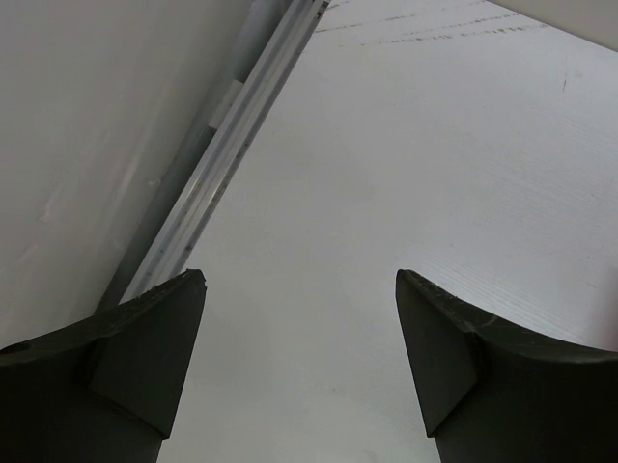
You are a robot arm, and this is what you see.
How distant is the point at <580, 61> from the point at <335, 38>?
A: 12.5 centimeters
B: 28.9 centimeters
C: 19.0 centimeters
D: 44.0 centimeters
B
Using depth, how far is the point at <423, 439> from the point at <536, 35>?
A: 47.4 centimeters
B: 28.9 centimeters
A
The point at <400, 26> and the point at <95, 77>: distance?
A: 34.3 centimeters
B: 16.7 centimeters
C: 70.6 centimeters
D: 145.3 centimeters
A
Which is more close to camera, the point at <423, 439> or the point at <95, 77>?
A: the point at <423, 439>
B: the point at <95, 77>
B
